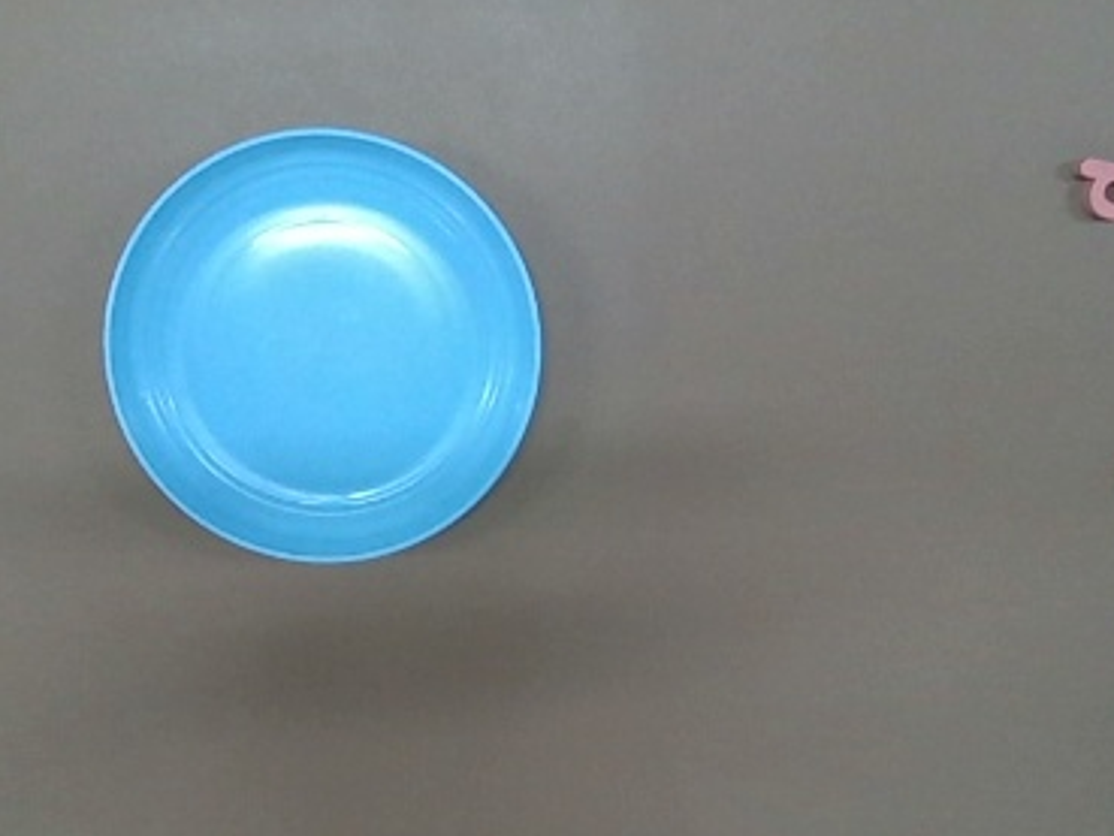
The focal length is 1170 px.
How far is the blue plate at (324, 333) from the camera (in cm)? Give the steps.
Actual size ≈ 19.7 cm
Edge pixels: (104, 345), (538, 345)
Size in the image = 538 − 104 = 434 px
Distance = focal length × actual size / size in the image = 1170 × 19.7 / 434 = 53.1 cm
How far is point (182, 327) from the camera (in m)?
0.544
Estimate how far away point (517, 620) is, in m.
0.584
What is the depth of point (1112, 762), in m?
0.607
